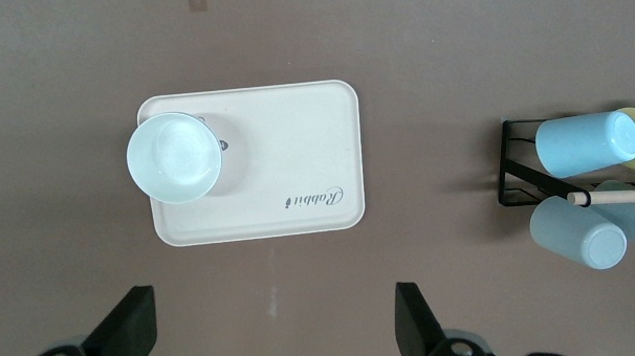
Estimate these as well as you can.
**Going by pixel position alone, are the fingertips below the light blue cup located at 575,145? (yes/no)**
Yes

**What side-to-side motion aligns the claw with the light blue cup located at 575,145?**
0.326 m right

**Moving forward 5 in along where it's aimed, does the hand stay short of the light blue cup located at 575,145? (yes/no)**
Yes

